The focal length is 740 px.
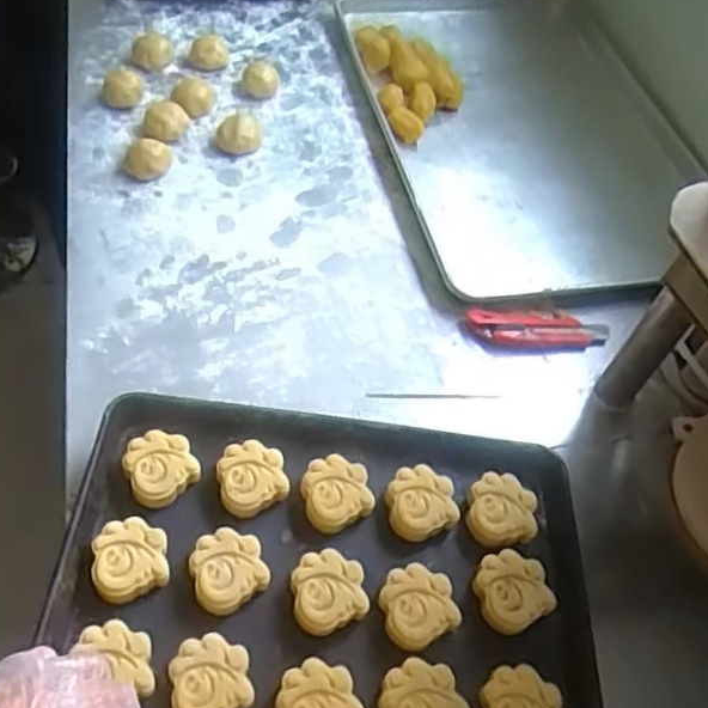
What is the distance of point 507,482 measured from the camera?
643 millimetres

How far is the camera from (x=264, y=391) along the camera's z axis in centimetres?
72.3

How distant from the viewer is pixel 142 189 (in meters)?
0.859

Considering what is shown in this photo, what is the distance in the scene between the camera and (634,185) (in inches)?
37.19

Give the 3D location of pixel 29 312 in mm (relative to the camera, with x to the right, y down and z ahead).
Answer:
(-813, -103, 1813)

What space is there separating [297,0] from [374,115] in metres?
0.317

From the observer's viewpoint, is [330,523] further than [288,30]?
No

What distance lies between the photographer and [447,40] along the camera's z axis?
109.5 cm

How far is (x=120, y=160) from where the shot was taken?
0.870 meters

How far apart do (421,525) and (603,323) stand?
34.4 centimetres

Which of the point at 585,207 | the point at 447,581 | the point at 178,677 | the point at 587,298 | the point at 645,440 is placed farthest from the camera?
the point at 585,207

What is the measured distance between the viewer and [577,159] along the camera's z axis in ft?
3.229

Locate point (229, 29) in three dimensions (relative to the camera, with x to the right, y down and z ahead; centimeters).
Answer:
(-18.5, -48.0, 106.9)

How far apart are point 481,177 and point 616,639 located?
0.558 meters

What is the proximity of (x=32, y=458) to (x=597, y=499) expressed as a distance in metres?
1.687

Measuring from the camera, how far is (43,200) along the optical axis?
5.670 feet

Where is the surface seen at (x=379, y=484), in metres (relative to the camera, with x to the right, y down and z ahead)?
(0.022, 0.112, 0.643)

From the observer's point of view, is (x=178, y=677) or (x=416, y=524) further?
(x=416, y=524)

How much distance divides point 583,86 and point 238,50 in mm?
499

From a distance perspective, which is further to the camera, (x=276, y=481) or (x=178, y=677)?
(x=276, y=481)

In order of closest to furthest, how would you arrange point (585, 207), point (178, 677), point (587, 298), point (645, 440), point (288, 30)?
1. point (178, 677)
2. point (645, 440)
3. point (587, 298)
4. point (585, 207)
5. point (288, 30)

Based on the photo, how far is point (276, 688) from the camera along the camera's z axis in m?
0.540

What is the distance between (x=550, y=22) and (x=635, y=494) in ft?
2.518
